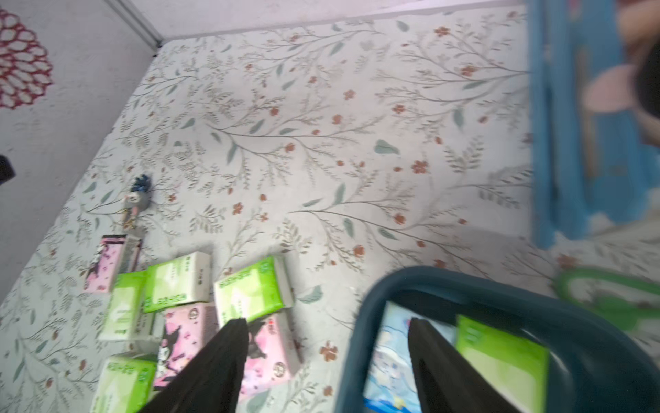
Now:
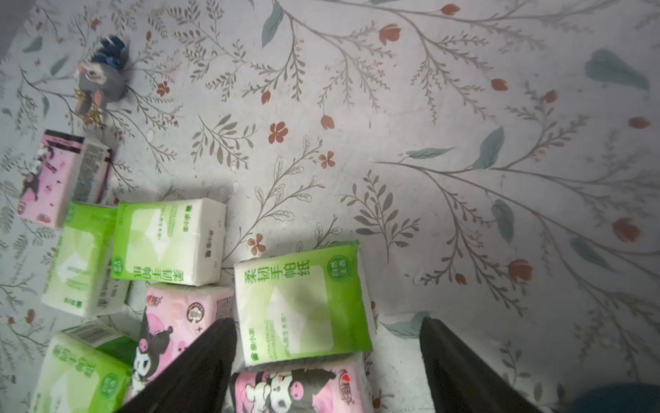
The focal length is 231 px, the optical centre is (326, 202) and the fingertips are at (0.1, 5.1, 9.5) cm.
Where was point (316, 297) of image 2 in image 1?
[254, 285]
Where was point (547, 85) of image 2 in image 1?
[360, 159]
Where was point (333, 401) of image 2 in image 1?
[265, 336]
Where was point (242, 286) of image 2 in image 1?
[218, 291]
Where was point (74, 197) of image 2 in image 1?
[119, 271]
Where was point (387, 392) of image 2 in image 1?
[303, 337]
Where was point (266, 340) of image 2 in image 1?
[231, 315]
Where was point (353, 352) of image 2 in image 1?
[277, 311]
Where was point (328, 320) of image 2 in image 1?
[260, 295]
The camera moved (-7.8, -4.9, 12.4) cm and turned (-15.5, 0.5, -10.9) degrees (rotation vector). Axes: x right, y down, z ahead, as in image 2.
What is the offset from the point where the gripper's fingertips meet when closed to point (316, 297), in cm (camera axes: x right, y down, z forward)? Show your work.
In image 1: (254, 285)
Lens distortion: small
With the camera's turn undone = (254, 285) rotated by (15.5, -0.5, 10.9) degrees = (247, 205)
Disparity in y = 205 - 297 = -92 px
Pixels from centre = 205 - 202 = 3 px
Depth = (focal length · move down - pixels from centre · move ahead) / disparity = (231 · (-4.9) - 3 · 12.4) / (-92) = (-1131.9 - 37.2) / (-92) = -1169.1 / (-92) = 12.7 cm
Right of the camera ≈ -0.6 cm
Down from the camera ≈ 4.9 cm
From the fingertips = (right, down, depth) - fingertips = (-0.6, 4.9, 12.7) - (0.1, 5.1, 9.5) = (-0.7, -0.2, 3.2) cm
Between the fingers? no
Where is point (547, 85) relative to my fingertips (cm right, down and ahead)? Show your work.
In image 1: (360, 159)
Lens distortion: small
With the camera's turn undone = (360, 159) rotated by (15.5, -0.5, 10.9) degrees = (375, 98)
Disparity in x = 375 - 547 = -172 px
Pixels from centre = 375 - 326 = 49 px
Depth = (focal length · move right - pixels from centre · move ahead) / disparity = (231 · (-7.8) - 49 · 12.4) / (-172) = (-1801.8 - 607.6) / (-172) = -2409.4 / (-172) = 14.0 cm
Right of the camera ≈ 13.5 cm
Down from the camera ≈ -6.6 cm
From the fingertips = (right, down, depth) - fingertips = (13.5, -6.6, 14.0) - (0.1, 5.1, 9.5) = (13.4, -11.7, 4.5) cm
Between the fingers? no
